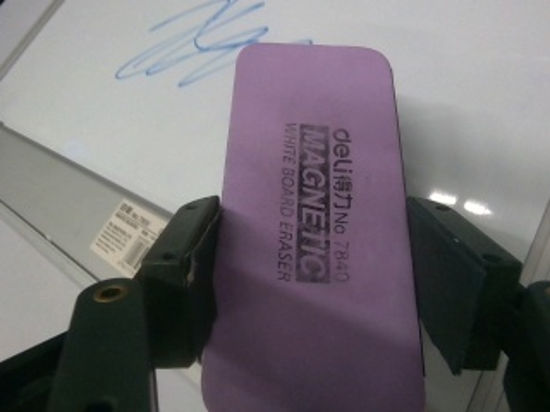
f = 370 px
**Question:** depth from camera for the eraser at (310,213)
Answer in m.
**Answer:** Roughly 0.094 metres from the viewpoint.

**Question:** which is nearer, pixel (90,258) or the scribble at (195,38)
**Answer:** Pixel (90,258) is the nearer one.

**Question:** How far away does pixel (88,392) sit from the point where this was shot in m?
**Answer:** Roughly 0.046 metres from the viewpoint.

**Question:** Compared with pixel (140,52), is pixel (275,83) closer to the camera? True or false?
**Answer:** true

